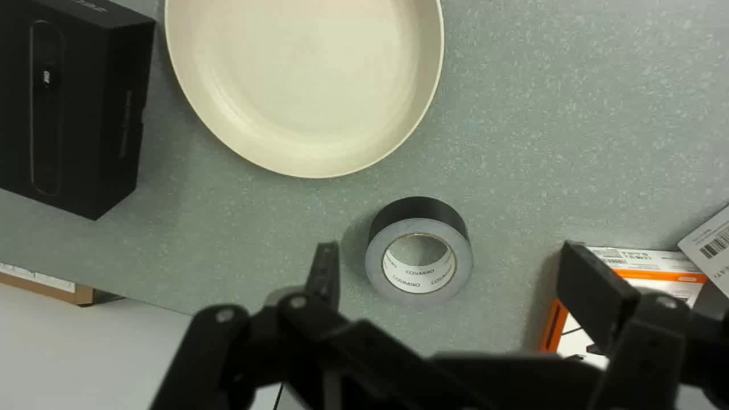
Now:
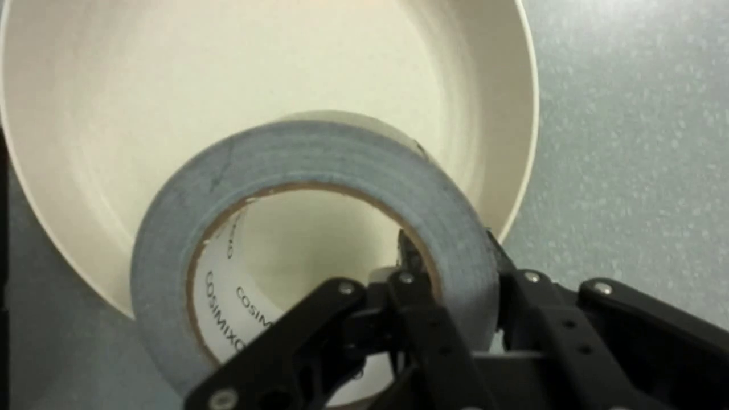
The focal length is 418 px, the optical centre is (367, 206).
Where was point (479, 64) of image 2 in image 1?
[422, 29]
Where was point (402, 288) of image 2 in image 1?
on the gripper
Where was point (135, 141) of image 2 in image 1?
[227, 38]
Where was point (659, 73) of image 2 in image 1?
[524, 52]
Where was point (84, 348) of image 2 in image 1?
[182, 152]
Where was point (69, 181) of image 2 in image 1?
[191, 56]
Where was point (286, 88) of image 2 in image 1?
[314, 23]
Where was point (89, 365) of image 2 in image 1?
[184, 162]
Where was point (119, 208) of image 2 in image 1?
[214, 76]
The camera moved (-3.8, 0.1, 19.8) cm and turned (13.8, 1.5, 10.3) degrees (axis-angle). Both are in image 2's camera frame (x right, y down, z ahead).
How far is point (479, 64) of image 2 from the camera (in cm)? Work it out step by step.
In image 1: (422, 29)
Lens distortion: small
With the camera's turn undone = (422, 29) rotated by (-13.8, -1.5, -10.3) degrees = (386, 133)
Parallax in x = 386 − 479 = -93 px
Pixels from centre = 386 − 367 = 19 px
Depth = (focal length × move right − pixels from centre × move ahead) ÷ parallax = (418 × (-3.8) − 19 × 19.8) ÷ (-93) = (-1588.4 − 376.2) ÷ (-93) = -1964.6 ÷ (-93) = 21.1 cm
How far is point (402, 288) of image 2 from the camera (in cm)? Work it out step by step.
In image 1: it moves with the camera, so can't triangulate
Depth ≈ 12.1 cm
